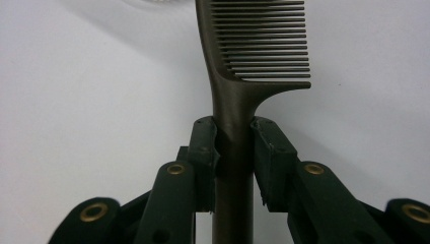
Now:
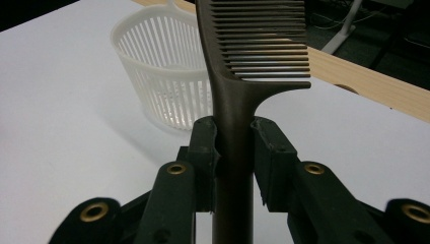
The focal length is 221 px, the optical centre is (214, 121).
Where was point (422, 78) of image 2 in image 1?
out of view
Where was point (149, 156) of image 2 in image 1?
[123, 39]
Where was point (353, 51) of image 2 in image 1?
out of view
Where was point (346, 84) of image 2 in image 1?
out of view
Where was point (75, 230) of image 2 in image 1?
on the gripper
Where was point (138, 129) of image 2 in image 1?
[107, 10]
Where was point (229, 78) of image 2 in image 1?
moved
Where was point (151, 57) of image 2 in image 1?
out of view
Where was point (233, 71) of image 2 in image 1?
moved
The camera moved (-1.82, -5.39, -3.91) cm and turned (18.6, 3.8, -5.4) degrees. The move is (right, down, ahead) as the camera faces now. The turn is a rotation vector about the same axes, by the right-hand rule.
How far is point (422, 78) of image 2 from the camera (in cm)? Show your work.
Match in image 1: out of view, so can't triangulate
Depth ≈ 116.9 cm
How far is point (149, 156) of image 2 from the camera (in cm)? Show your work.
Match in image 1: (123, 39)
Lens distortion: small
Without the rotation = (123, 39) rotated by (-18.6, -3.8, 5.4) degrees = (117, 105)
Shift in y = 105 - 156 = -51 px
Pixels from centre = 105 - 121 = -16 px
Depth = (focal length · move down - pixels from centre · move ahead) / shift = (221 · (-5.39) - (-16) · (-3.91)) / (-51) = (-1191.19 - 62.56) / (-51) = -1253.75 / (-51) = 24.6 cm
